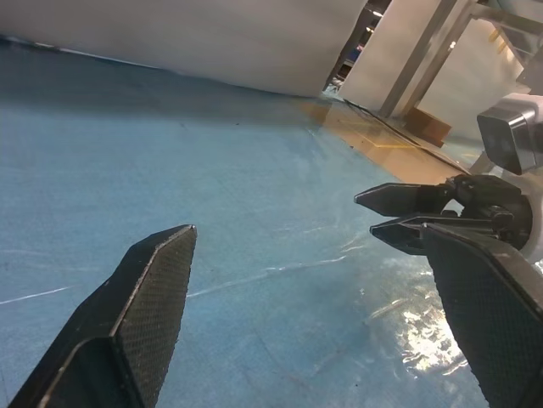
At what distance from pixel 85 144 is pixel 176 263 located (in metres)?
0.259

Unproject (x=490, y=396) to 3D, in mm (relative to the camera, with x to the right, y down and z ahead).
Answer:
(47, 41, 70)

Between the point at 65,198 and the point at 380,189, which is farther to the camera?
the point at 380,189

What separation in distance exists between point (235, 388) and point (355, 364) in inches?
3.34

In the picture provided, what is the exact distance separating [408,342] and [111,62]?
54.4 centimetres

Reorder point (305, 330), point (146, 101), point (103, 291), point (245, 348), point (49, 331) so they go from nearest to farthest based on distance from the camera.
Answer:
point (103, 291)
point (49, 331)
point (245, 348)
point (305, 330)
point (146, 101)

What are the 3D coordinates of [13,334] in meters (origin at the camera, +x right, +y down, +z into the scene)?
(-0.117, 0.057, 0.145)

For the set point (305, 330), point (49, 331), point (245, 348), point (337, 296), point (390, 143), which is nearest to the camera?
point (49, 331)

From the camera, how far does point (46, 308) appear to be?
160mm

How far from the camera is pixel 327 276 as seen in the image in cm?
26.9

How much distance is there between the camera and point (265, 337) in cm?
19.7

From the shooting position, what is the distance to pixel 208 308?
0.197 m

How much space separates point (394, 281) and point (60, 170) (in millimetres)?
296

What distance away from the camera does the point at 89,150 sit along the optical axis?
289mm

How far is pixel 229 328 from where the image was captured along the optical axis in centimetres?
19.2

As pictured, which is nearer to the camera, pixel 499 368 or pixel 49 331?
pixel 499 368

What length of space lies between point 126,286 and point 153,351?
1.7cm

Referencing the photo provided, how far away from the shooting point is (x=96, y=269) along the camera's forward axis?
189 mm

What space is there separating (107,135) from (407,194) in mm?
284

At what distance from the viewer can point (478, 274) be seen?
0.246 ft

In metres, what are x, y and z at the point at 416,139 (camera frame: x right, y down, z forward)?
(0.419, -0.199, 0.968)

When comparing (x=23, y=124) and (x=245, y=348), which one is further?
(x=23, y=124)

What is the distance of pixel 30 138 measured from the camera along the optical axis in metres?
0.272
